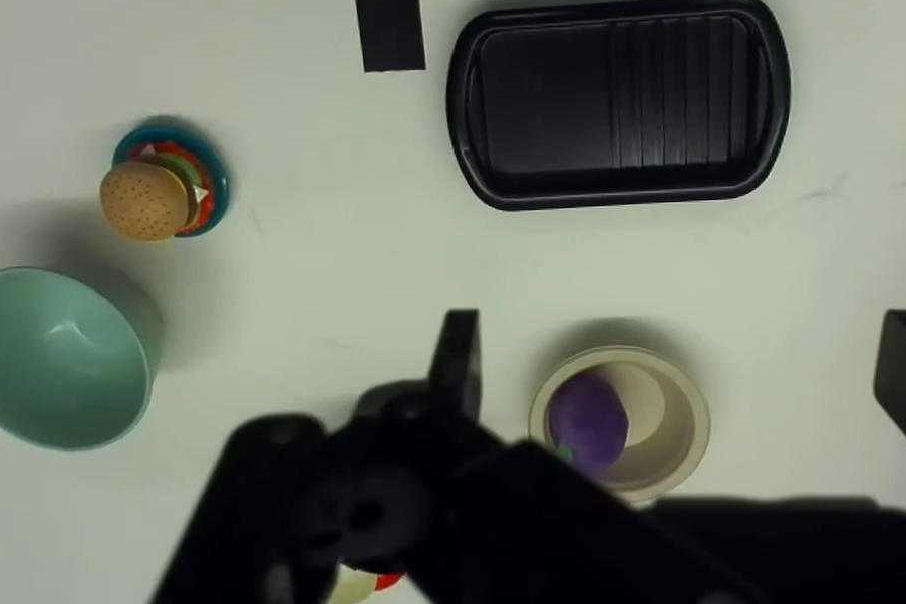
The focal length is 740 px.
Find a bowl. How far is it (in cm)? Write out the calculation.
Position in the image: (52, 356)
Endpoints: (22, 439), (75, 280)
Size in pixels = √((75 − 22)² + (439 − 280)²) = 168 px
True size ≈ 14.8 cm
Depth = focal length × true size ÷ size in pixels = 740 × 14.8 ÷ 168 = 65.2 cm
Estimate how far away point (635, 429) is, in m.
0.680
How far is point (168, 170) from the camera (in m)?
0.584
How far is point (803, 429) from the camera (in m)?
0.672
